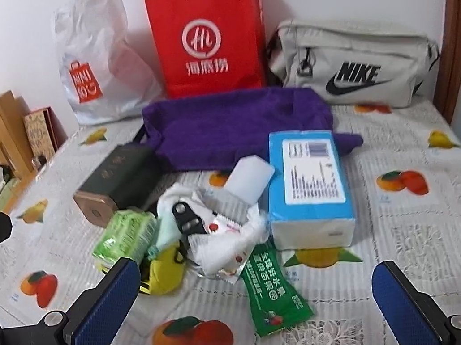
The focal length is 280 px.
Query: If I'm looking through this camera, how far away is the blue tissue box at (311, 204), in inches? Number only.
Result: 11.0
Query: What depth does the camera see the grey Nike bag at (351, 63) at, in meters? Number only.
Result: 0.494
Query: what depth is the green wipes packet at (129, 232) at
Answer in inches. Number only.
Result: 10.7
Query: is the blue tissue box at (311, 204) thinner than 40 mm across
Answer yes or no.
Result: no
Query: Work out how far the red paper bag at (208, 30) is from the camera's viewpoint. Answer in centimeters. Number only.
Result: 49.8
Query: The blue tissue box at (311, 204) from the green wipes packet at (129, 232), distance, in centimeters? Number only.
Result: 19.6
